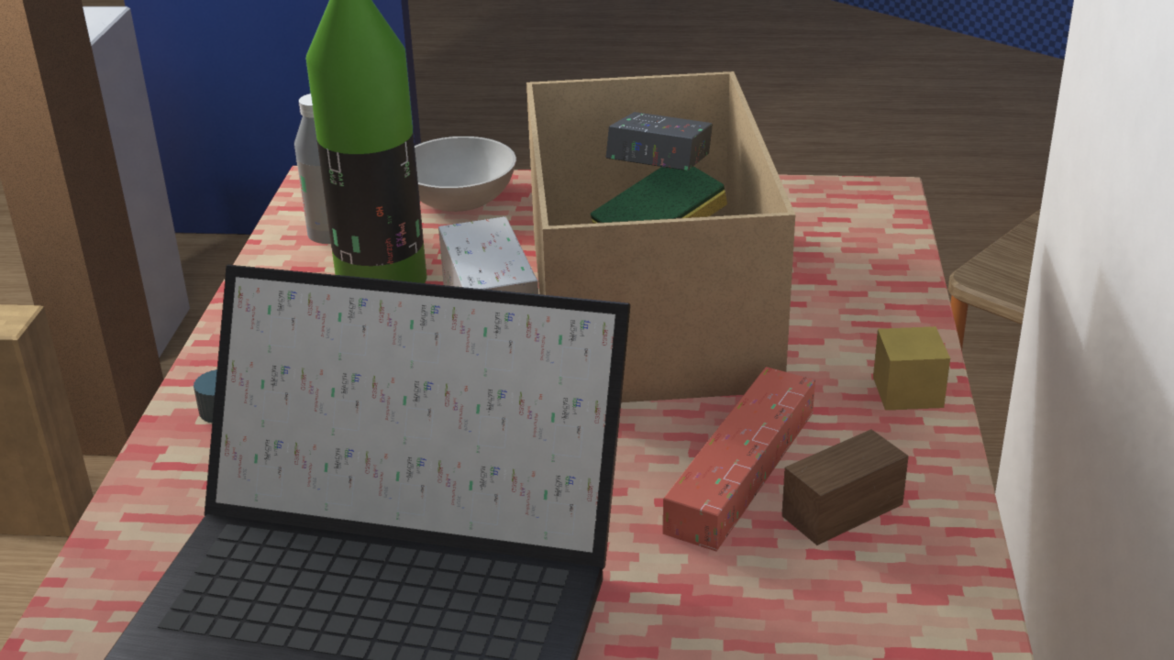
Query: How far off is the cube near (911, 368) from whoever took this picture? Use centimetres. No need to be exact.
Result: 119 cm.
Query: How far off is the block near (844, 486) from whoever took this picture? Use centimetres. No need to be exact.
Result: 105 cm.
Query: How far off is the point at (470, 489) from whoever took this picture? Use centimetres. No need to be exact.
Result: 105 cm.
Query: How far off is the laptop near (396, 476) from whoever took this picture? Use centimetres. No need to be exact.
Result: 106 cm.
